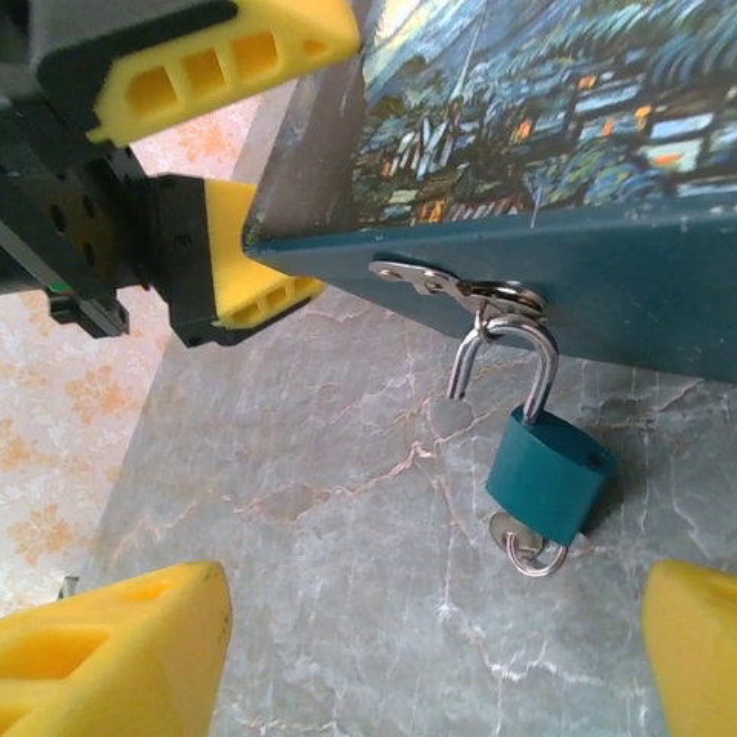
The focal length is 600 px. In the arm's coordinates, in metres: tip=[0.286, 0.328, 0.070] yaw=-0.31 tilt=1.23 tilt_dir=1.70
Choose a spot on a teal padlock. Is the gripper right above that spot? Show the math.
Teal padlock: at (548, 475)
Where the gripper would land: (639, 624)
Error right in the image ≈ -0.003 m
Error up in the image ≈ 0.028 m
Image right, in the arm's axes = (cos(yaw), sin(yaw)) = (cos(-0.31), sin(-0.31)) = (0.952, -0.305)
Image up, in the arm's axes = (-sin(yaw), cos(yaw)) = (0.305, 0.952)
Move = error right × image right + error up × image up = -0.003 × (0.952, -0.305) + 0.028 × (0.305, 0.952) = (0.006, 0.028) m
Goal = tip + move = (0.286, 0.328) + (0.006, 0.028) = (0.292, 0.356) m
Length of the move = √(0.006² + 0.028²) = 0.029 m
Lined up (within 0.02 m)? 0.029 ≥ 0.02, so no
